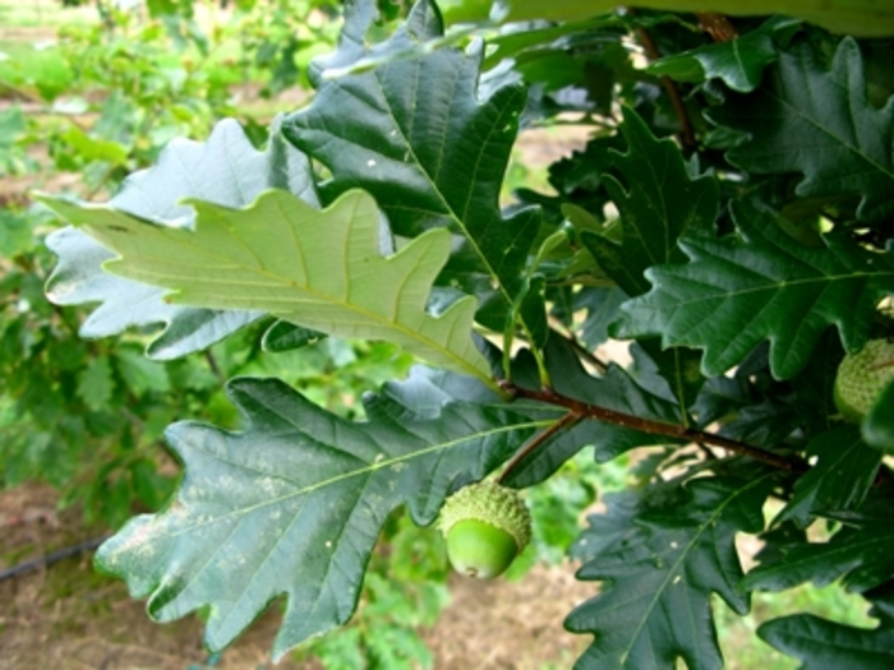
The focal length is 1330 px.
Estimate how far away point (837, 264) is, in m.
0.324
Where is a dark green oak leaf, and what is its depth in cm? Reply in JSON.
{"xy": [295, 504], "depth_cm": 34.2}
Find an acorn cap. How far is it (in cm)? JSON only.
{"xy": [488, 511], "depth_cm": 36.1}
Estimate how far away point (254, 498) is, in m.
0.342
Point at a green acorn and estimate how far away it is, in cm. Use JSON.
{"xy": [484, 528], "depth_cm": 35.6}
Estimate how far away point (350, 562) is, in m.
0.335
